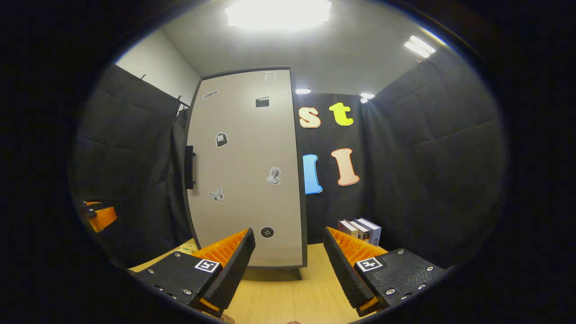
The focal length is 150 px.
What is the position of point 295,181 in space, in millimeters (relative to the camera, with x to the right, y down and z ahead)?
(21, 52, 406)

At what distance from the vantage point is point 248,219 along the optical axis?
38.6 centimetres

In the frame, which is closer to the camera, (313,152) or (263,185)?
(263,185)

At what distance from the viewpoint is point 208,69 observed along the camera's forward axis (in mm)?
1634

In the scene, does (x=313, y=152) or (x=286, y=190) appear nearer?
(x=286, y=190)

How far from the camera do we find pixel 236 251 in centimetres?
10.1

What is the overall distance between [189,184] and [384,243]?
1114mm

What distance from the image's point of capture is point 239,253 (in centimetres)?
10.0

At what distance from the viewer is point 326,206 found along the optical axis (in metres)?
1.100

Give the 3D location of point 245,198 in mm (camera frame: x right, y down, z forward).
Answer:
(-123, 109, 392)

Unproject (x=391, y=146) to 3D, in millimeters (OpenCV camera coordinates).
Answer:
(655, -135, 731)

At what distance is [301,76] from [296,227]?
8.737ft

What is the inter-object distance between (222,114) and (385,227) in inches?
43.50

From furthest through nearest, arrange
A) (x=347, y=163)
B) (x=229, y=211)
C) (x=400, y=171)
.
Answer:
(x=347, y=163), (x=400, y=171), (x=229, y=211)

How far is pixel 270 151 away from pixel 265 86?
27.5 cm

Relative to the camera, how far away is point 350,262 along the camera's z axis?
8.0 centimetres

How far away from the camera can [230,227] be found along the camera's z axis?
14.94 inches

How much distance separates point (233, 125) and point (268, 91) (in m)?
0.180

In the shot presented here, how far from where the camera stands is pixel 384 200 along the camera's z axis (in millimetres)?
756

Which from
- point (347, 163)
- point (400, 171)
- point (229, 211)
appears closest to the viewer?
point (229, 211)

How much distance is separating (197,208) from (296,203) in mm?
323

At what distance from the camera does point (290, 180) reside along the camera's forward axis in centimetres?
40.5
